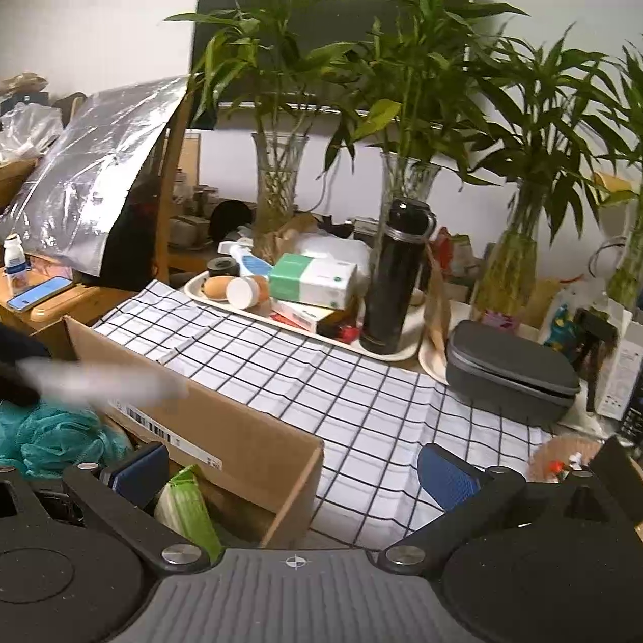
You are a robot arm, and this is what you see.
farther target (the grey case at (510, 375), the tray at (409, 352)) ... the tray
depth at the black flask at (412, 221) ... 480 mm
the black flask at (412, 221) width ... 65 mm
